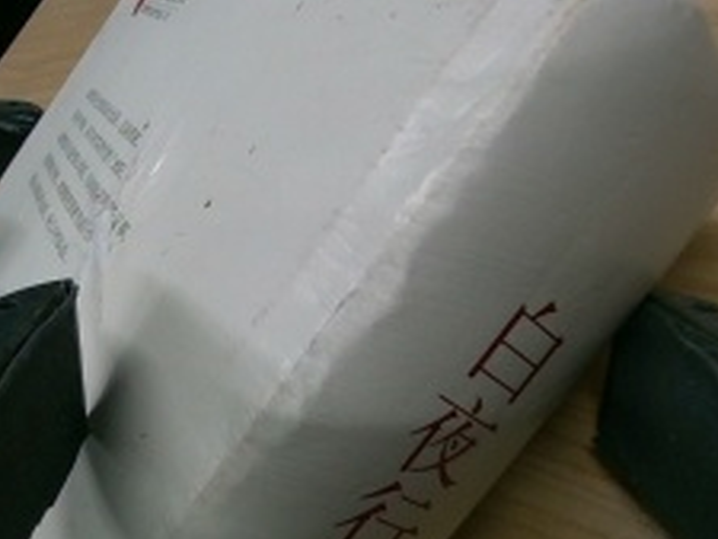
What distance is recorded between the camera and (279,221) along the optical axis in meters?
0.083

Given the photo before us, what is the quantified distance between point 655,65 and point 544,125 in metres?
0.013

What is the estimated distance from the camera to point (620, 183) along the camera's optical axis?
2.83 inches

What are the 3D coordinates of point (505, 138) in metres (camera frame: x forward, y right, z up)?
(0.067, 0.014, 0.012)

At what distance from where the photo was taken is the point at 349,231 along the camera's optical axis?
73 millimetres

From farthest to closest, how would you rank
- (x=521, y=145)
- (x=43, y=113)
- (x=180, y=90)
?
1. (x=43, y=113)
2. (x=180, y=90)
3. (x=521, y=145)

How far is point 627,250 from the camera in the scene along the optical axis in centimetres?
7.6

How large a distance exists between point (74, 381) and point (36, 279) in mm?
64

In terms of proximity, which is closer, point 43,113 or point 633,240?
point 633,240

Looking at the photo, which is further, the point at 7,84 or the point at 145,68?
the point at 7,84

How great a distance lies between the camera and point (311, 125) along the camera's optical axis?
87 mm

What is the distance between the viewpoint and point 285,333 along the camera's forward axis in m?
0.072

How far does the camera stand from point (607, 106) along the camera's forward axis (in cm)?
6.9

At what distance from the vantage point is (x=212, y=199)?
3.77 inches

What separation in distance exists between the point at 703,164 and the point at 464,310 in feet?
0.100

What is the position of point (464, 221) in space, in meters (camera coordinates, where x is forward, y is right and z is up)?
(0.068, 0.010, 0.005)

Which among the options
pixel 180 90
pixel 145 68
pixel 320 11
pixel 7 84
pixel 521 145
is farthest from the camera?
pixel 7 84

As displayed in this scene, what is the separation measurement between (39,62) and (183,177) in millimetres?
373

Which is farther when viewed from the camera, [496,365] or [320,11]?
[320,11]

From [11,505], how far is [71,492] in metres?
0.024

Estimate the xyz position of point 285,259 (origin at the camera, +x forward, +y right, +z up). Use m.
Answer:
(0.078, -0.008, 0.001)

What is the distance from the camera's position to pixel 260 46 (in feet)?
0.351

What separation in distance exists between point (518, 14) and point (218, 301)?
0.046 m
